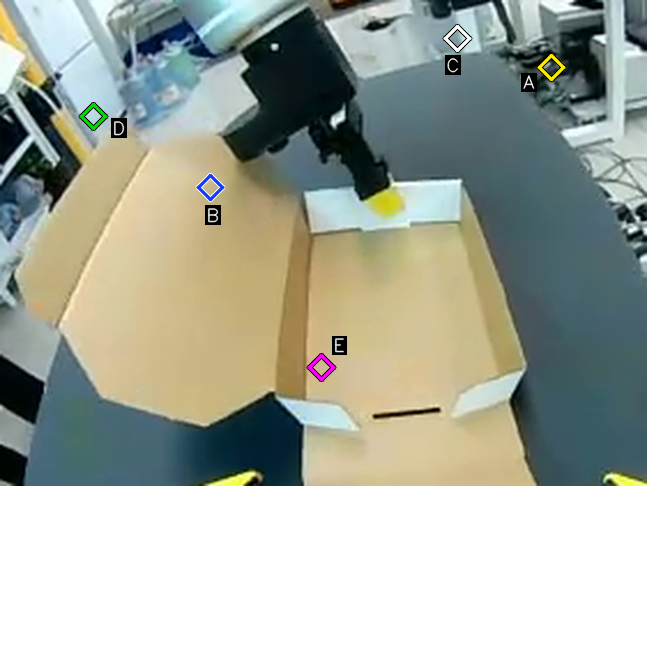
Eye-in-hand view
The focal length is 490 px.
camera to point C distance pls 4.4 feet
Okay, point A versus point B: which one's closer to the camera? point B
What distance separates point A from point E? 6.5 feet
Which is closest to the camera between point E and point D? point E
